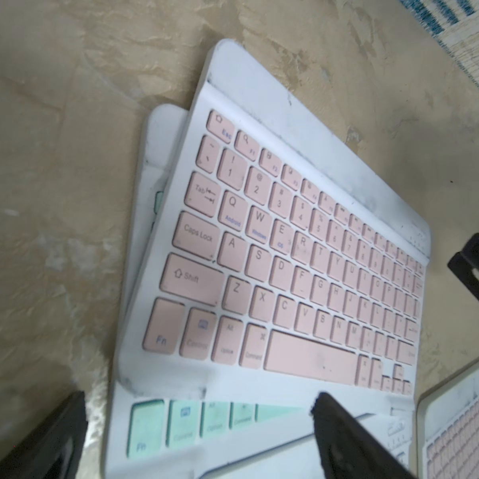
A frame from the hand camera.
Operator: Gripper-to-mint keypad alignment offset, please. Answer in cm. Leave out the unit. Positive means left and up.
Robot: 0.7, -2.8
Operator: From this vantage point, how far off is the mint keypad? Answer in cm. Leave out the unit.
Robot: 11.1
